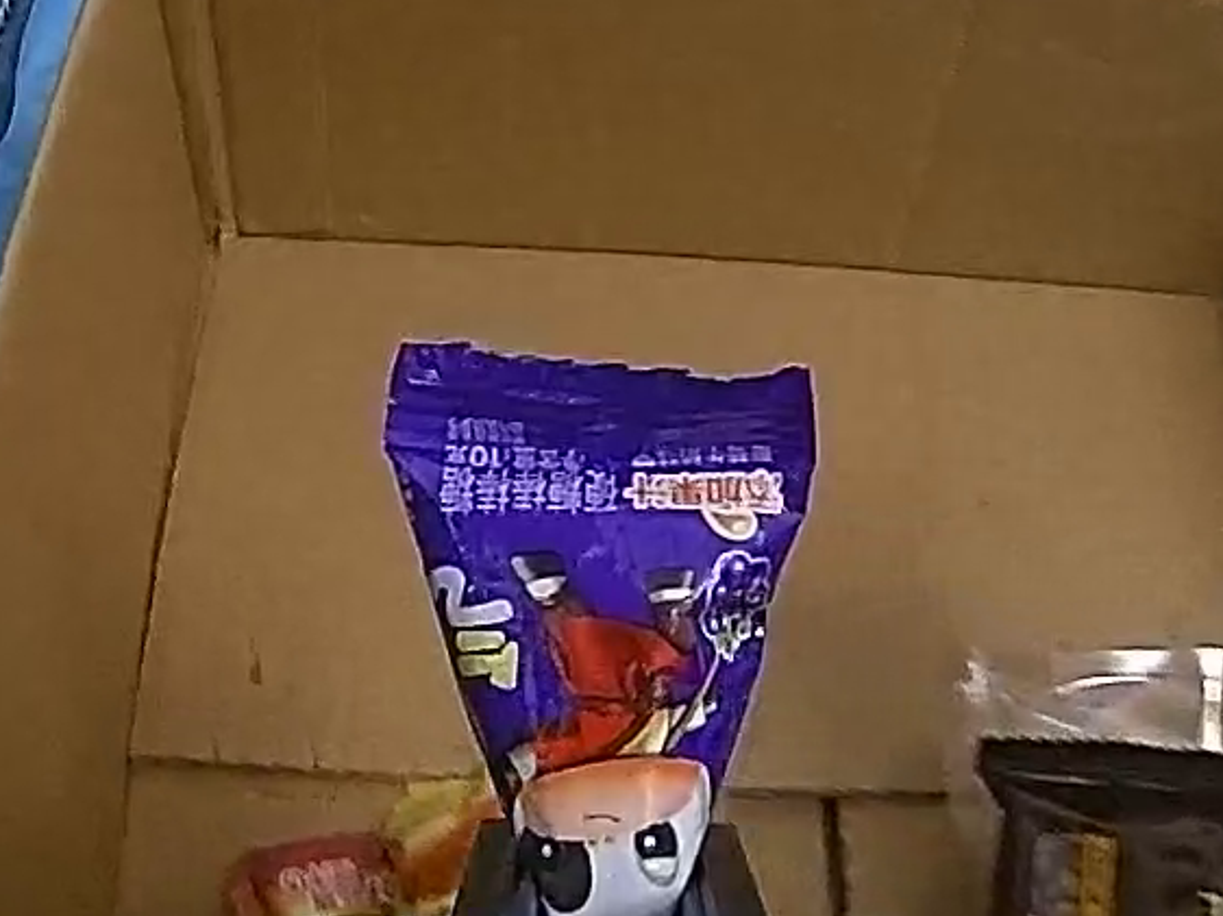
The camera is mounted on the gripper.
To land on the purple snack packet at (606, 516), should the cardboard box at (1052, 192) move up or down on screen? Down.
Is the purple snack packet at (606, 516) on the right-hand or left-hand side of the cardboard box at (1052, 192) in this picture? Left.
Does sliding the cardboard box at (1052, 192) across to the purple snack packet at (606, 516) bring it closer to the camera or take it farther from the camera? Closer.
